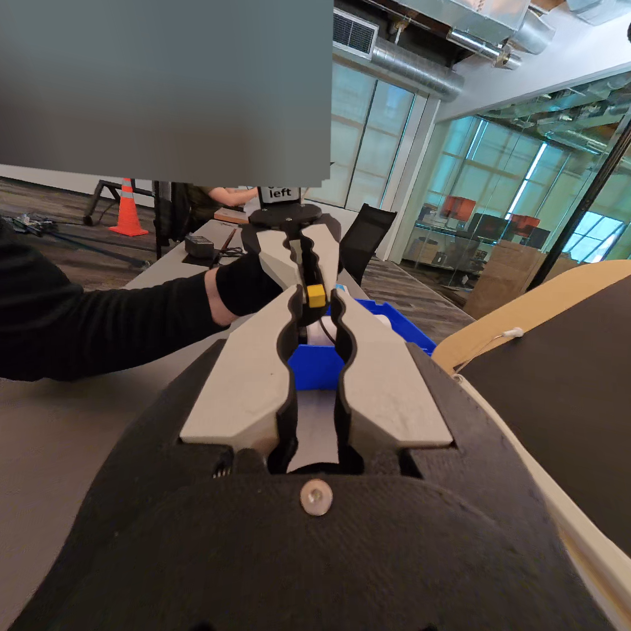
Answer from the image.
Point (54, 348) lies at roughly 0.3 metres from the camera.
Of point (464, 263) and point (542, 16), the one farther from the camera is point (464, 263).
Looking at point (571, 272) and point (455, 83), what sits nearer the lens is point (571, 272).
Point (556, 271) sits 2.8 metres from the camera.
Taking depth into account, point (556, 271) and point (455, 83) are 3.2 metres apart.
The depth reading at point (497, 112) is 4.1 metres.
